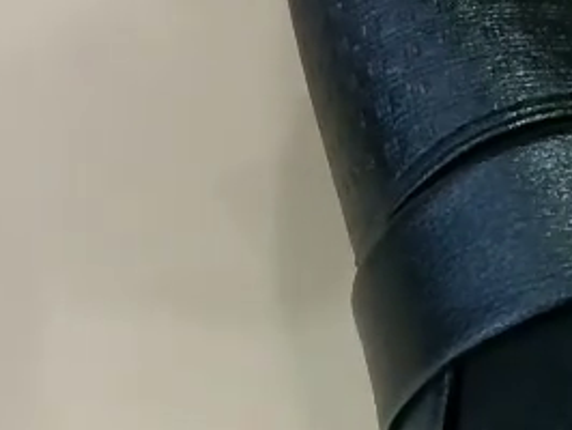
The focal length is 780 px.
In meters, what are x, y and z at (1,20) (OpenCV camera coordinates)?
(-0.138, -0.096, 0.355)

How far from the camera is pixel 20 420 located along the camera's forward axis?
0.436 m

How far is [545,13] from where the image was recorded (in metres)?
0.101

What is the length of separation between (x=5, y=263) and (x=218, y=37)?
0.164m

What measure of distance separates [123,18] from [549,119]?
291mm

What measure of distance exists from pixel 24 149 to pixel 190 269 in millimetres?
105

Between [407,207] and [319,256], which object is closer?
[407,207]

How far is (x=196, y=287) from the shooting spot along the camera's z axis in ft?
1.317

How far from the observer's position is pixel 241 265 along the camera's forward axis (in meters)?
0.397

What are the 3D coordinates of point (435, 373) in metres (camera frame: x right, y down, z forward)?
(0.019, 0.020, 0.095)

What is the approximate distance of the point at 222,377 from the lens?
0.421 m

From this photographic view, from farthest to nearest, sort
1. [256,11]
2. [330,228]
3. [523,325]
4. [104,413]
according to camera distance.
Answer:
1. [104,413]
2. [330,228]
3. [256,11]
4. [523,325]

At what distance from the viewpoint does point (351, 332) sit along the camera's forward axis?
1.341 ft

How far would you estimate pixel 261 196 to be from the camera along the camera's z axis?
0.383 meters

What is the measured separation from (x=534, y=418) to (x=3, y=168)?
34.5 centimetres

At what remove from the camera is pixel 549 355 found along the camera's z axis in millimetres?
88

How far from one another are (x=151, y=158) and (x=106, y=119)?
0.029 metres

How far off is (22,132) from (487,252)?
324mm

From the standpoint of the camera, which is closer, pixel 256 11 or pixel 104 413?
pixel 256 11

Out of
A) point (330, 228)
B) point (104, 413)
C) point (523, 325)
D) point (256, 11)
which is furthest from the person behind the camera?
point (104, 413)

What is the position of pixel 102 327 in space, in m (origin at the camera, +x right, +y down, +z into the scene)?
(-0.100, 0.059, 0.412)

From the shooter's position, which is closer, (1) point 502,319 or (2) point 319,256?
(1) point 502,319

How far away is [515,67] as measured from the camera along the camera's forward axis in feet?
0.327
